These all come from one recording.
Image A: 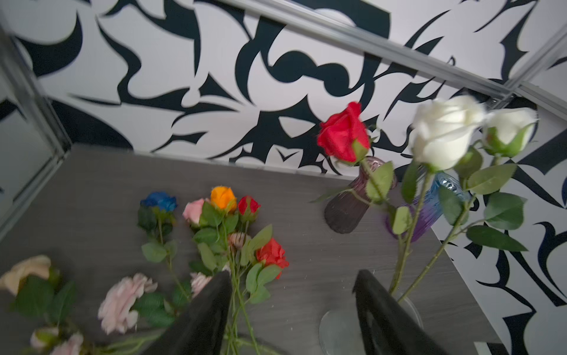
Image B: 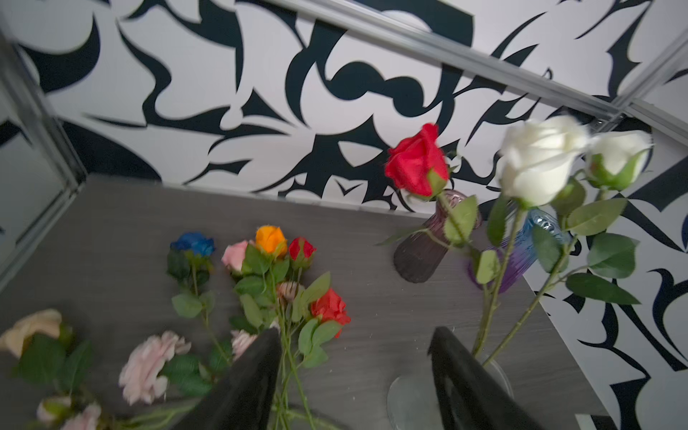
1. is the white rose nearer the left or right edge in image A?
Right.
